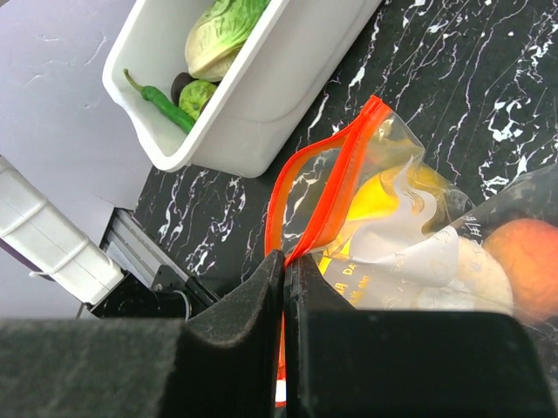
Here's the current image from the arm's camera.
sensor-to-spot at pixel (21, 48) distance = 60 cm
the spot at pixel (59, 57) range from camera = 63 cm
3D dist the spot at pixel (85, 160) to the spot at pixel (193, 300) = 35 cm
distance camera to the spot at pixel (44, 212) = 43 cm
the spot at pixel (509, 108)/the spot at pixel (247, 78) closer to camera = the spot at pixel (509, 108)
